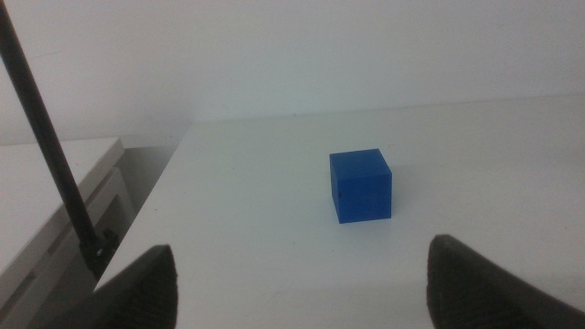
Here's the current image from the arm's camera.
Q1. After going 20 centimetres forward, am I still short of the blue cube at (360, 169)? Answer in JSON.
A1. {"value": true}

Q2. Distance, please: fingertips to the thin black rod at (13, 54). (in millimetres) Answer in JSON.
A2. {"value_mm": 401}

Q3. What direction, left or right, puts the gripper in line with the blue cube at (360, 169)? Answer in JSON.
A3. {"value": "right"}

